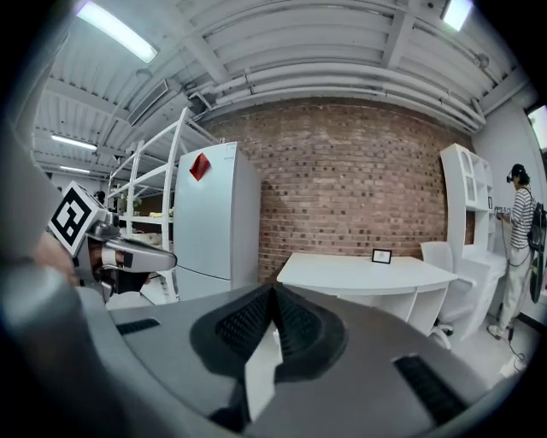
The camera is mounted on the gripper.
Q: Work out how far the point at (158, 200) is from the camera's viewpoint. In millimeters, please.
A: 1825 mm
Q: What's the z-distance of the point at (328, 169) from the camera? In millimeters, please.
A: 1146 mm
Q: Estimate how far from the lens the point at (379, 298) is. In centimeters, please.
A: 89.1 cm
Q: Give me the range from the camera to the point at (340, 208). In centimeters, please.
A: 112.3 cm
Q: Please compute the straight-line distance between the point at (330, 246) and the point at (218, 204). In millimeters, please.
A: 1011 mm
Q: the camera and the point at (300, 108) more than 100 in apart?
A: nope
